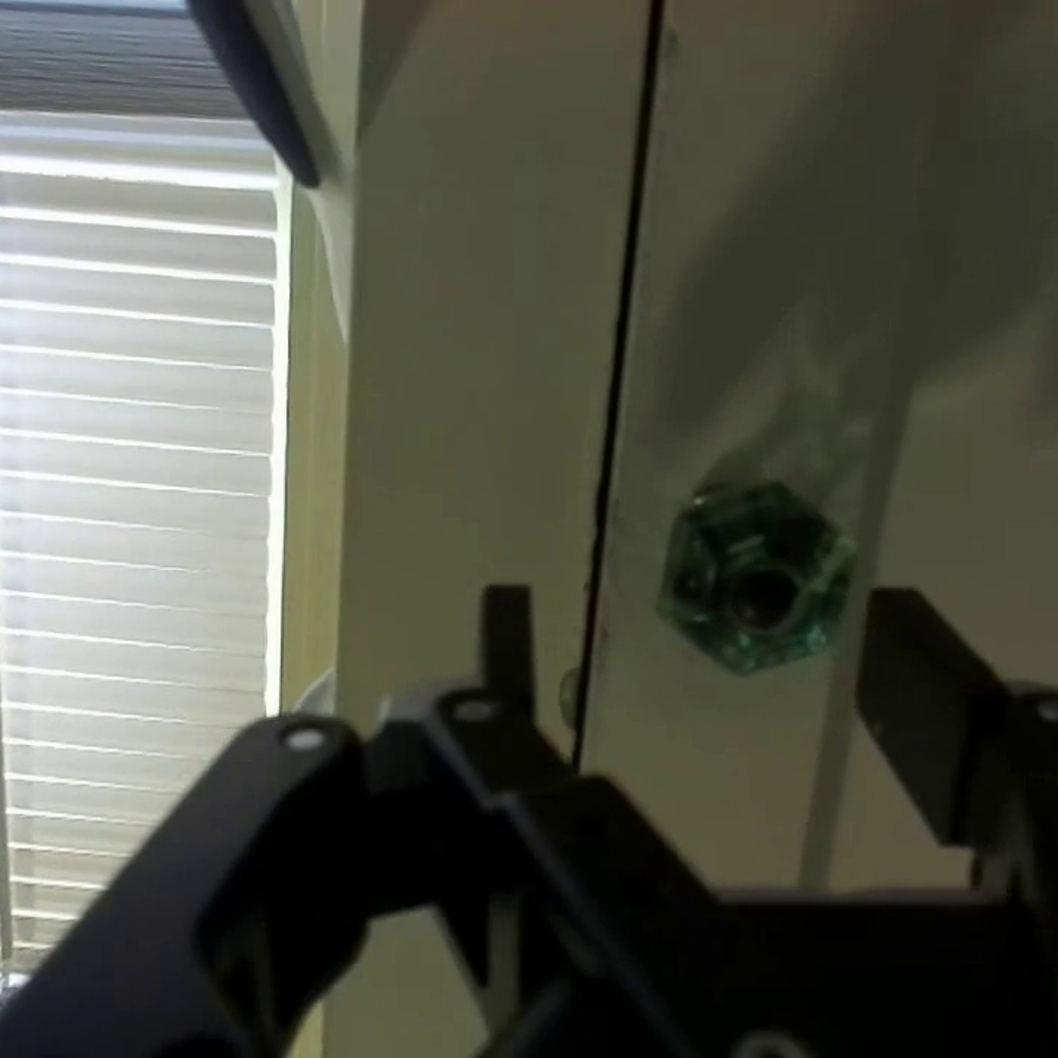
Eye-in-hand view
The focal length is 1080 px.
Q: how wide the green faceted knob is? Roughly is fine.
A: Around 3 cm.
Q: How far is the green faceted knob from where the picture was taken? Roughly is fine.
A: Around 17 cm.
